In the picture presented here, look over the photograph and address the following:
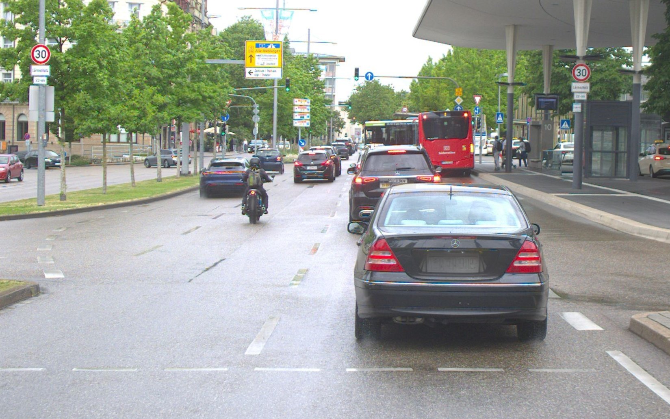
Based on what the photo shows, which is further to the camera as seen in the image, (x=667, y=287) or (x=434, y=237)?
(x=667, y=287)

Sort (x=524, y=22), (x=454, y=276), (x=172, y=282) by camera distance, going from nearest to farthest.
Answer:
1. (x=454, y=276)
2. (x=172, y=282)
3. (x=524, y=22)

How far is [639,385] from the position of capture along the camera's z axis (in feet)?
31.8

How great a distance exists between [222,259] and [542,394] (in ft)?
40.9

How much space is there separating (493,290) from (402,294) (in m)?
0.72

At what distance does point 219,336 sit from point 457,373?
2807mm

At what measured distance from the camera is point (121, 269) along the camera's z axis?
19.7 metres

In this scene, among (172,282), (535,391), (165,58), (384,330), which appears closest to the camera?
(535,391)

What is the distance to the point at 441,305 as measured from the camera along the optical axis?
1110cm

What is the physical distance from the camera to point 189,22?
67.3 m

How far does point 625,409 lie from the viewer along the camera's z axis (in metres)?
8.92

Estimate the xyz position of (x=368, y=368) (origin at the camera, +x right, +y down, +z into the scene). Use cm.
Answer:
(25, 120, 1057)

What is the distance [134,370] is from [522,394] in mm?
2988

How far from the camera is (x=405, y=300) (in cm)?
1108

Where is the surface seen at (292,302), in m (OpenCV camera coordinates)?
(-0.46, 1.00, 15.02)

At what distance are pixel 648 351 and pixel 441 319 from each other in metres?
1.79

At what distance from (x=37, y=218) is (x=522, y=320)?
24.5 meters

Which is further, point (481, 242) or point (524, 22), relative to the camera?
point (524, 22)

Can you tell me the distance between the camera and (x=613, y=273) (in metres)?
18.6

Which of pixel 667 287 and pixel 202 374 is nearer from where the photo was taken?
pixel 202 374

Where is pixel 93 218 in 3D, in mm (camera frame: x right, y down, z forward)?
(-5872, 208, 33763)

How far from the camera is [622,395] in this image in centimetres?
935

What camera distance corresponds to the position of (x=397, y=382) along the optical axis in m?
9.98
